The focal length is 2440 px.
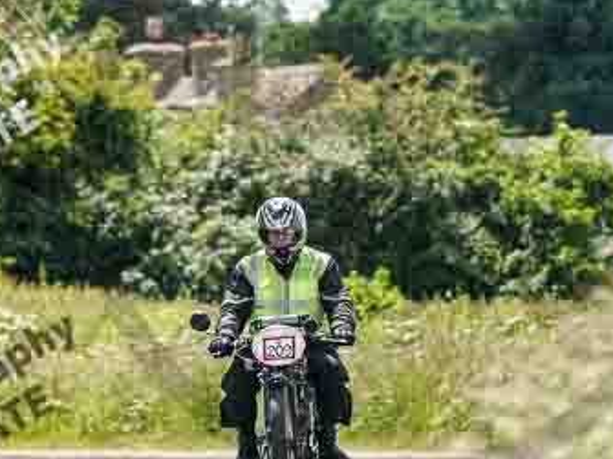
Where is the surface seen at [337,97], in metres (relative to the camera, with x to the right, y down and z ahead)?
(0.52, -2.19, 40.56)

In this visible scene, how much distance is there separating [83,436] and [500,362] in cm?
1077

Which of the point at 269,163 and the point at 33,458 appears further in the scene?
the point at 269,163

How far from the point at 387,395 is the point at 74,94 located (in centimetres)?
1724

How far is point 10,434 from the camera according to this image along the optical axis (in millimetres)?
23769

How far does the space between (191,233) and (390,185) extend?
3265mm

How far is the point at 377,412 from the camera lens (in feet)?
74.9

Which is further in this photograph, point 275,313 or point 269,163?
point 269,163

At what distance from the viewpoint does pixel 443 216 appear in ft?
130

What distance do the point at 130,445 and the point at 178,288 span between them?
1526 cm

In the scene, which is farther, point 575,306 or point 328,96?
point 328,96

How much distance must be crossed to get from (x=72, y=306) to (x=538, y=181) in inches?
597

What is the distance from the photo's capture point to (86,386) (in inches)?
976

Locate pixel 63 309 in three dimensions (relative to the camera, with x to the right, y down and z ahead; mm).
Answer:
(-2969, 981, 29969)

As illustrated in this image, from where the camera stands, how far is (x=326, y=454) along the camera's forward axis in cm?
1464

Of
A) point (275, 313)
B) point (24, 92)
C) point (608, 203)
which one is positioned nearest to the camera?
point (275, 313)

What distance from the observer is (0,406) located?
963 inches

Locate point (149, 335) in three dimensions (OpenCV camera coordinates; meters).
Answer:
(-1.66, 1.12, 25.90)

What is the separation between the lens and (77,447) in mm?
23480

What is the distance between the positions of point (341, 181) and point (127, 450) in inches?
648

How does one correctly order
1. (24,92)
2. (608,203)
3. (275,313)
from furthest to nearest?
(608,203) > (24,92) > (275,313)

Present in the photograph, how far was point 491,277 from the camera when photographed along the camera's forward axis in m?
40.0

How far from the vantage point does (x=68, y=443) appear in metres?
23.8
